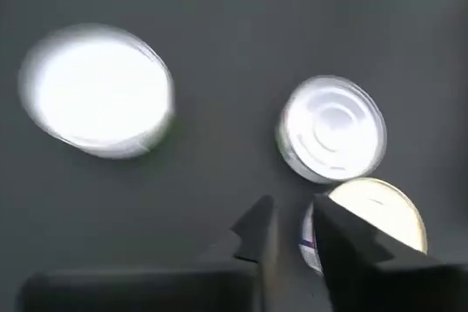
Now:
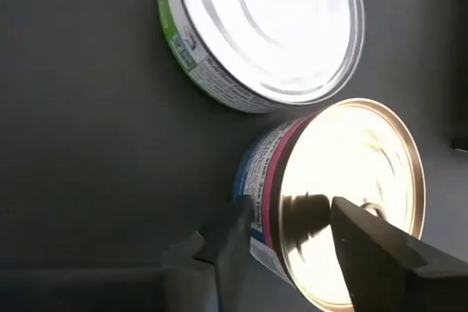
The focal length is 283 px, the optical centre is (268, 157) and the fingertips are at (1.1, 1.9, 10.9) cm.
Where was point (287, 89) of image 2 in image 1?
[335, 173]
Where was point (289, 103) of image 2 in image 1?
[334, 179]
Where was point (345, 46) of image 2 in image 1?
[374, 152]
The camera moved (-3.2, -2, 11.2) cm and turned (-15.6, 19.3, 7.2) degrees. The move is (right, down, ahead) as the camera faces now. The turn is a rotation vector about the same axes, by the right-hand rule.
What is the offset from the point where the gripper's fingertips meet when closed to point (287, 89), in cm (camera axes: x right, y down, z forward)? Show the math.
Match in image 1: (335, 173)
Lens distortion: small
Without the rotation = (335, 173) rotated by (15.6, -19.3, -7.2) degrees = (235, 92)
Disparity in x = 235 - 287 = -52 px
Pixels from centre = 235 - 268 = -33 px
Depth = (focal length * move right - pixels from centre * move ahead) / disparity = (283 * (-3.2) - (-33) * 11.2) / (-52) = (-905.6 - (-369.6)) / (-52) = -536 / (-52) = 10.3 cm
Right of the camera = (x - centre x) * depth / focal length = (287 - 268) * 10.3 / 283 = 0.7 cm
Down from the camera = (y - centre y) * depth / focal length = (89 - 157) * 10.3 / 283 = -2.5 cm
From the fingertips = (right, down, depth) - fingertips = (0.7, -2.5, 10.3) - (1.1, 1.9, 10.9) = (-0.4, -4.4, -0.6) cm
Between the fingers? no
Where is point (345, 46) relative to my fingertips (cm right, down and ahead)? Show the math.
Match in image 1: (374, 152)
Lens distortion: small
Without the rotation = (374, 152) rotated by (15.6, -19.3, -7.2) degrees = (270, 68)
Disparity in x = 270 - 345 = -75 px
Pixels from centre = 270 - 268 = 2 px
Depth = (focal length * move right - pixels from centre * move ahead) / disparity = (283 * (-3.2) - 2 * 11.2) / (-75) = (-905.6 - 22.4) / (-75) = -928 / (-75) = 12.4 cm
Right of the camera = (x - centre x) * depth / focal length = (345 - 268) * 12.4 / 283 = 3.4 cm
Down from the camera = (y - centre y) * depth / focal length = (46 - 157) * 12.4 / 283 = -4.9 cm
From the fingertips = (right, down, depth) - fingertips = (3.4, -4.9, 12.4) - (1.1, 1.9, 10.9) = (2.3, -6.8, 1.5) cm
Between the fingers? no
